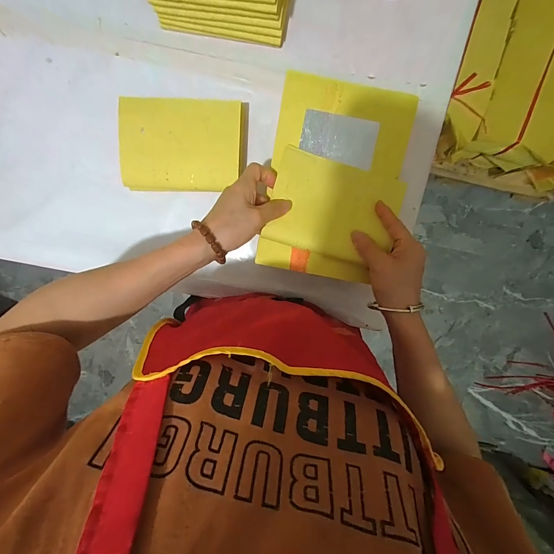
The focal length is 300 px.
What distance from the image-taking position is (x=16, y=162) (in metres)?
0.424

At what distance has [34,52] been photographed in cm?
38.9

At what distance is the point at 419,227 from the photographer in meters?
1.364

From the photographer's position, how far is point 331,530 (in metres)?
0.140

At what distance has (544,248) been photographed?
1.369 m

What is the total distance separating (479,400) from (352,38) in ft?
5.529

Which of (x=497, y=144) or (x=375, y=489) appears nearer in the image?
(x=375, y=489)

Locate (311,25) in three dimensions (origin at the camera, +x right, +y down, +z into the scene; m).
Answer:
(0.045, -0.325, 0.387)

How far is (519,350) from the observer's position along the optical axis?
1.468m

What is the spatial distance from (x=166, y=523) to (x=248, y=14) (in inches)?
18.49

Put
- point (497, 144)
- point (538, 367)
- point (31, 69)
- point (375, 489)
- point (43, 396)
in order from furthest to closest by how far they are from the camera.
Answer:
point (538, 367), point (497, 144), point (31, 69), point (43, 396), point (375, 489)

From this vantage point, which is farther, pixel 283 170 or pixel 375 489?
pixel 283 170

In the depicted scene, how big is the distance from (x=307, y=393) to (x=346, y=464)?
4.7 cm

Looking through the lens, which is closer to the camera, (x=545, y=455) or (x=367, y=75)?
(x=367, y=75)

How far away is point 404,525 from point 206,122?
0.419 meters

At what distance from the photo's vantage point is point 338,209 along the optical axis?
0.358 meters

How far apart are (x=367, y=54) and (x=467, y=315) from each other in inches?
53.35

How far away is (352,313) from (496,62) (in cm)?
85.6

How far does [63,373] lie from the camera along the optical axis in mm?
235

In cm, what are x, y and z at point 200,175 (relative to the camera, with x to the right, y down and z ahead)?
(-10.1, -13.4, 39.2)

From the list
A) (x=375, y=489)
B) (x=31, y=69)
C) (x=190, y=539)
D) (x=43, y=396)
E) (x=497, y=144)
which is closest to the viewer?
(x=190, y=539)

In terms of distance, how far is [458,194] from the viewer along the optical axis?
4.299 ft

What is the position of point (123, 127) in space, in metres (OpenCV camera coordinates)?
(-0.195, -0.190, 0.376)
